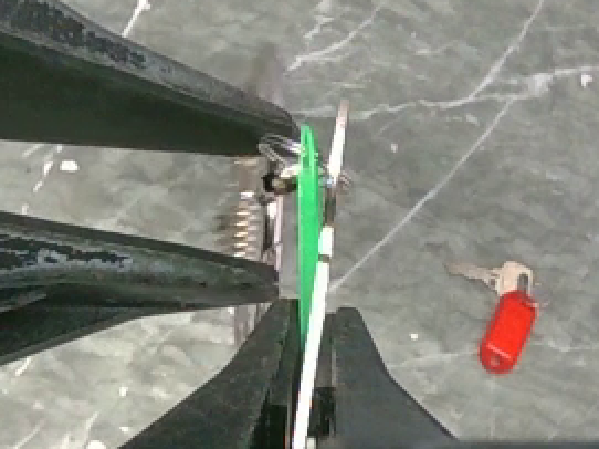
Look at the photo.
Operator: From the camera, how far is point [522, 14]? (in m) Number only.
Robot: 0.540
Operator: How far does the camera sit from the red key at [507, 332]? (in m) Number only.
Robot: 0.474
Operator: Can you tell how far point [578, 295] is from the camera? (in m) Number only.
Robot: 0.495
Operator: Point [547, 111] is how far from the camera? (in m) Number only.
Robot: 0.524
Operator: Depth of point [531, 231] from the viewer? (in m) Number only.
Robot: 0.500
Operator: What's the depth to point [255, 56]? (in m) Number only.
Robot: 0.492
